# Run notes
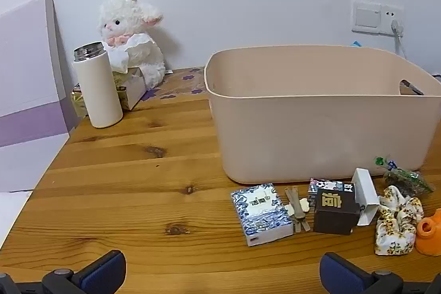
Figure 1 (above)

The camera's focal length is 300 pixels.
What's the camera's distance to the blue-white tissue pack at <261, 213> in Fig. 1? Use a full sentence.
The blue-white tissue pack at <261, 213> in Fig. 1 lies at roughly 0.296m from the camera.
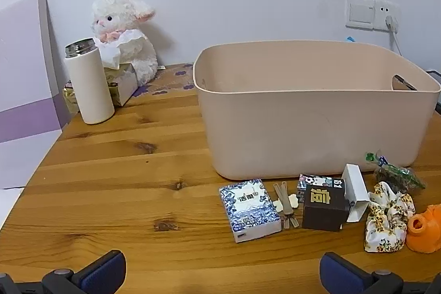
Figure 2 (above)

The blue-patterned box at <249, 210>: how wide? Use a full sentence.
The blue-patterned box at <249, 210> measures 0.049m across.
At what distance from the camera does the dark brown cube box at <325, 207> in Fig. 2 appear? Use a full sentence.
The dark brown cube box at <325, 207> in Fig. 2 lies at roughly 0.275m from the camera.
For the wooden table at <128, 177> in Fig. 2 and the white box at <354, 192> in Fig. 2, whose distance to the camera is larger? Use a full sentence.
When the wooden table at <128, 177> in Fig. 2 and the white box at <354, 192> in Fig. 2 are compared by camera distance, the farther is the wooden table.
